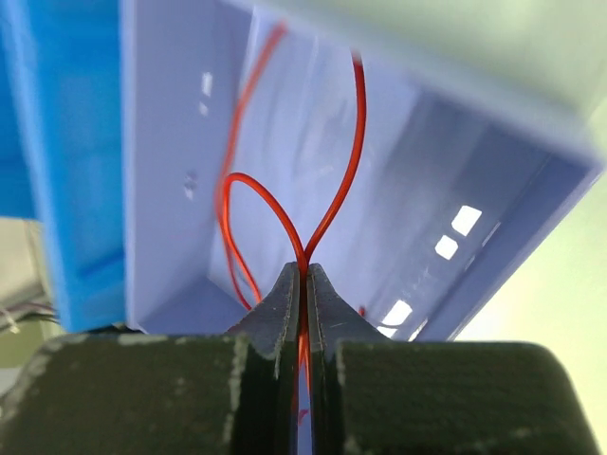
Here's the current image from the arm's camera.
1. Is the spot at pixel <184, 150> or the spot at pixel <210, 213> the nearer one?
The spot at pixel <184, 150>
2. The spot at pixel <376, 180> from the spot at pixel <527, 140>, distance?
2.8 inches
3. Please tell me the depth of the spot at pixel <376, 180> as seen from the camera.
7.6 inches
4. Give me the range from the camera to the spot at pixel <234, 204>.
10.1 inches
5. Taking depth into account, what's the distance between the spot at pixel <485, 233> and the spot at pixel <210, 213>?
6.9 inches
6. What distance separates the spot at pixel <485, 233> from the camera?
6.8 inches
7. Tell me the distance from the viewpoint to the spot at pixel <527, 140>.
5.9 inches
